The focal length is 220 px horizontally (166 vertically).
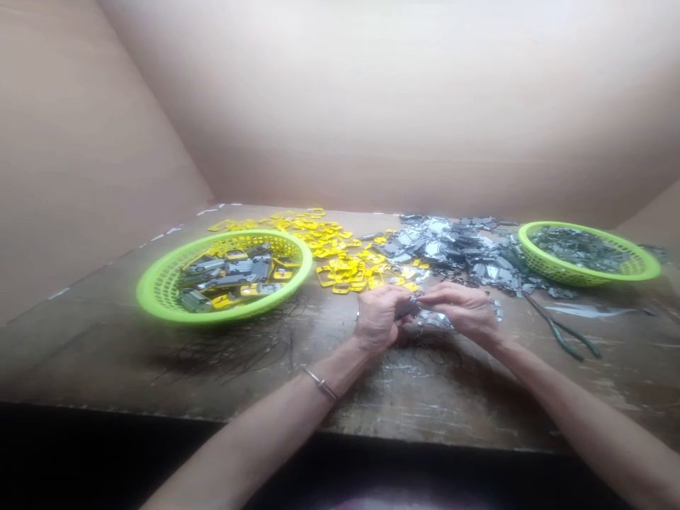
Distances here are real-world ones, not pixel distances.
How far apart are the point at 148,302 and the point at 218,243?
0.515ft

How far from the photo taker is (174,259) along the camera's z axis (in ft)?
1.318

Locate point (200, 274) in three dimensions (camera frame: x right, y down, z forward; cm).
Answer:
(-20.7, 3.9, 38.3)

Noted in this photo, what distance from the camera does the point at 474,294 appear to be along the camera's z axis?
0.240m

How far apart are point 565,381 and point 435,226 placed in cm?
38.8

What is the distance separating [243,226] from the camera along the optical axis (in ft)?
1.979

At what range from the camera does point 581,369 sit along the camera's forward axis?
0.812 ft

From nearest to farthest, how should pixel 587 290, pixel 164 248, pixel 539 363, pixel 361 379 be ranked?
pixel 539 363 < pixel 361 379 < pixel 587 290 < pixel 164 248

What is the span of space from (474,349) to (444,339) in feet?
0.146

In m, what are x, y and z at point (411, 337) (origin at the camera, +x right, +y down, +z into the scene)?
(0.106, 0.161, 0.315)

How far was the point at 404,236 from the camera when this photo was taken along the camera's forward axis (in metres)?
0.486

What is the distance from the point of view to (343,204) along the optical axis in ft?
2.190

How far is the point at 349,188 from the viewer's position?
2.054 feet

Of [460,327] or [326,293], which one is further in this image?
[326,293]

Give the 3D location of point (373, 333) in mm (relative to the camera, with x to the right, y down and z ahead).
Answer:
(38, 116, 247)

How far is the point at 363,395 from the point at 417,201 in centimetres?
57.7

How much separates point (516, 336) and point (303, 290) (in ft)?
1.172

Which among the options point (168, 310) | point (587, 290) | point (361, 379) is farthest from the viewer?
point (587, 290)

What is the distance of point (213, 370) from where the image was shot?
313 mm

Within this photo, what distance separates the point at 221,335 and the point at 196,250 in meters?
0.191

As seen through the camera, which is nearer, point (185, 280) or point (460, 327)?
point (460, 327)

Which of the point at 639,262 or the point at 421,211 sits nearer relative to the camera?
the point at 639,262

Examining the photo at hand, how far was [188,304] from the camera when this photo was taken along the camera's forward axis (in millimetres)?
352
